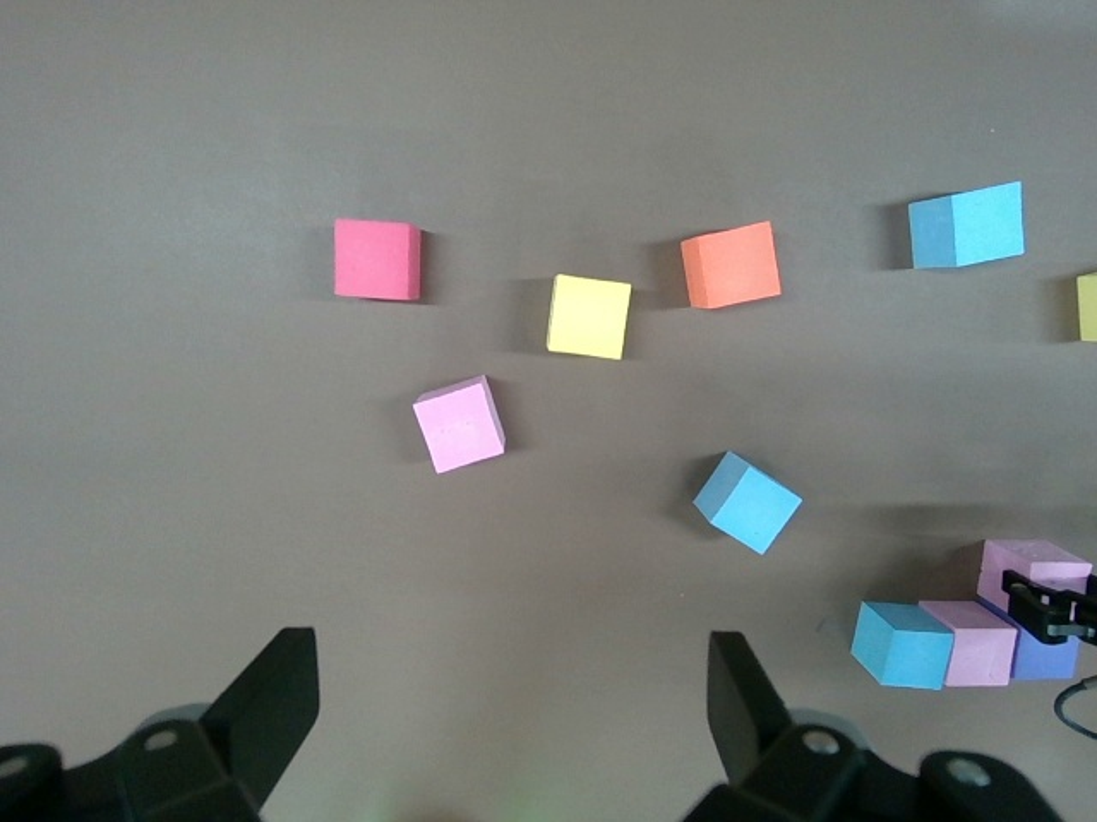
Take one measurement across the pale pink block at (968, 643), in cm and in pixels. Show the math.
Actual size: about 8.1 cm
Edge pixels: (968, 601), (968, 685)
Size in pixels = 685 - 601 = 84 px
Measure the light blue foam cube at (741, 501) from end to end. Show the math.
Actual size: about 7.6 cm
Edge pixels: (709, 480), (782, 528)
Size in pixels = sqrt((782 - 709)^2 + (528 - 480)^2) = 87 px
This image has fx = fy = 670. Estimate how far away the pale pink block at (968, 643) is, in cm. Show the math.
Depth = focal length * actual size / size in pixels = 670 * 8.1 / 84 = 64.6 cm
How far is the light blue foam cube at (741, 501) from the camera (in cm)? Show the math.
Depth = focal length * actual size / size in pixels = 670 * 7.6 / 87 = 58.5 cm
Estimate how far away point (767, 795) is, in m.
0.086
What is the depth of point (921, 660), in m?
0.625
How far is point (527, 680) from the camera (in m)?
0.671
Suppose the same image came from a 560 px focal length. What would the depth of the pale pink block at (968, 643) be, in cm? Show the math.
Depth = focal length * actual size / size in pixels = 560 * 8.1 / 84 = 54.0 cm
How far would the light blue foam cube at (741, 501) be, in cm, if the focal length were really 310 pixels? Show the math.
Depth = focal length * actual size / size in pixels = 310 * 7.6 / 87 = 27.1 cm
